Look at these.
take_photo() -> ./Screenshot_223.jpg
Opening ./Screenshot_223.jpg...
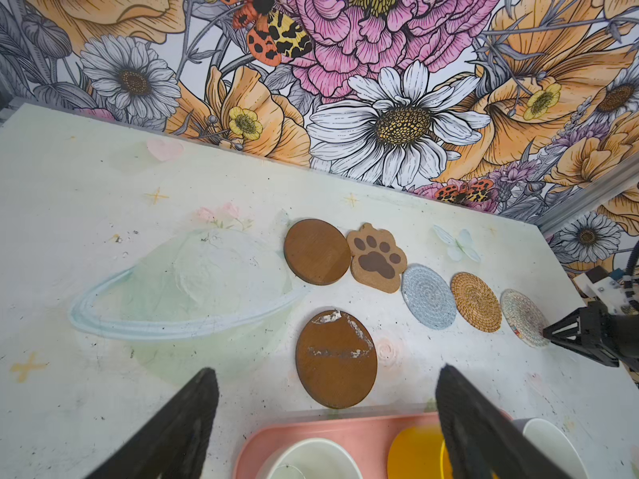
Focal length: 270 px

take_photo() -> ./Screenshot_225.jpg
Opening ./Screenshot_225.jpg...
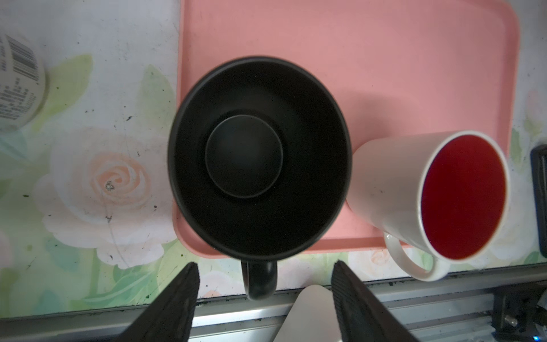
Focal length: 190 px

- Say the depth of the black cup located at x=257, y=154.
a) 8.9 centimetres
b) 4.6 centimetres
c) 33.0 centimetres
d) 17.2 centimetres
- d)
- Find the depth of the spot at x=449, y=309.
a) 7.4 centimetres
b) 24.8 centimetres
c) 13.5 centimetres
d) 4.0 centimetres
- b)
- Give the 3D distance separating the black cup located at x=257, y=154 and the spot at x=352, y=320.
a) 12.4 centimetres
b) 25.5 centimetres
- a)
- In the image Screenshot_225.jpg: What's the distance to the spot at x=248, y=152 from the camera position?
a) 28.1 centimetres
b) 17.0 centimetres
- b)
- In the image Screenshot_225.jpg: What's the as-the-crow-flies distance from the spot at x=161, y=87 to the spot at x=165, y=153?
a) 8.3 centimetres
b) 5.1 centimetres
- b)
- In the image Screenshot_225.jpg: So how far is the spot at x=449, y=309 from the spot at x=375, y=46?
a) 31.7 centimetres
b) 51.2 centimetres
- a)
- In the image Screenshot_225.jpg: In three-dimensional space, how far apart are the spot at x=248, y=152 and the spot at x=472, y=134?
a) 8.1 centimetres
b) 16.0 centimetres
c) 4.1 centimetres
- b)
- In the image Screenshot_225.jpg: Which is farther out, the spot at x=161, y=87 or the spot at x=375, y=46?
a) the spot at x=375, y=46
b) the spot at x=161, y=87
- a)
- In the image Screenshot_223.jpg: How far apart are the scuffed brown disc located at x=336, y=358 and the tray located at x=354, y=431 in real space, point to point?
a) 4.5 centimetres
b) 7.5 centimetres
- b)
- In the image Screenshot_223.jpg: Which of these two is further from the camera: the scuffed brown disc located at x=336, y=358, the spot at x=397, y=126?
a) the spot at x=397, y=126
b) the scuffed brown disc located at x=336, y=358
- a)
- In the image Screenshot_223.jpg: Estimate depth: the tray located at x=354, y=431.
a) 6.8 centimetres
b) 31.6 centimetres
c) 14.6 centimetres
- b)
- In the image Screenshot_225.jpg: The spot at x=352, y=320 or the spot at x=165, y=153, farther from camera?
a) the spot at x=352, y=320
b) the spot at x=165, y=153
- b)
